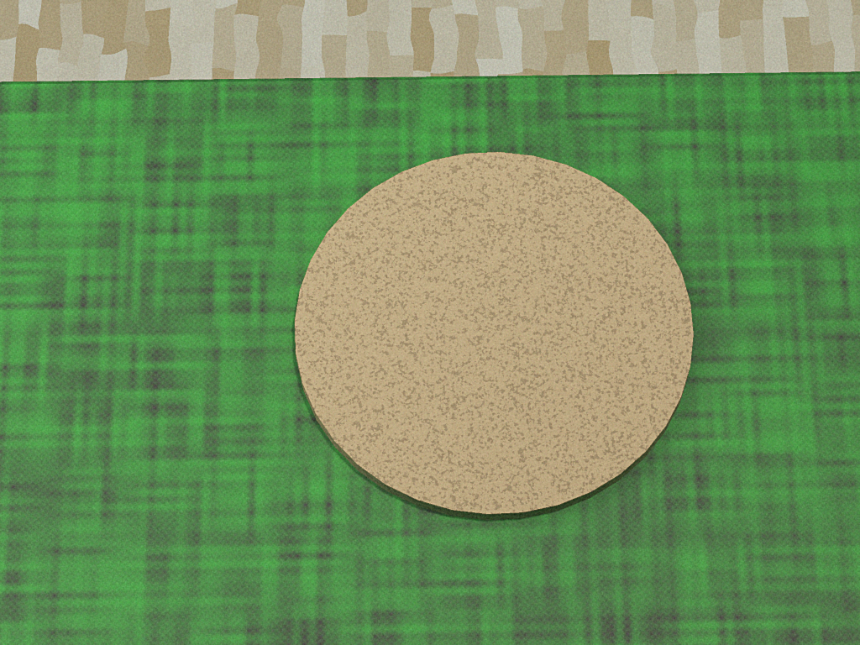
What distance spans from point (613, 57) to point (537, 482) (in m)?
0.917

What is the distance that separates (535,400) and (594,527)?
0.110 ft

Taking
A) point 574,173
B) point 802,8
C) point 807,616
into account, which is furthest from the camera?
point 802,8

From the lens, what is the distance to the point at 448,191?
0.686 meters

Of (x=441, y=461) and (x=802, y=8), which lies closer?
(x=441, y=461)

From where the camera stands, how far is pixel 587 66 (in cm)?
154.7

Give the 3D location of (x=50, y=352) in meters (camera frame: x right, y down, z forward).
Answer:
(-0.090, 0.007, 0.673)

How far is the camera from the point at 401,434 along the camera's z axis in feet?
2.163

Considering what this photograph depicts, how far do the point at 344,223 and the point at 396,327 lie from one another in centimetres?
3.0

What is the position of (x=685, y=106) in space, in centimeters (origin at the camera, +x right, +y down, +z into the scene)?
(6.3, -5.4, 70.1)

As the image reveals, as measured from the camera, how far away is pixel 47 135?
69.8 centimetres

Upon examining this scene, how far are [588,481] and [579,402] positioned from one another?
20mm

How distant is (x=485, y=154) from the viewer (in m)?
0.691

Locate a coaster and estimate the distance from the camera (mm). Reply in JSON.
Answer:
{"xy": [493, 336], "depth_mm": 670}

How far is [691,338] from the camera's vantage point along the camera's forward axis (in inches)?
26.35

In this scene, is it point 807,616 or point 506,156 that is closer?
point 807,616

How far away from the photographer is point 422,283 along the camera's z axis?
0.676m

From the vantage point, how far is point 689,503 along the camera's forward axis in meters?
0.656
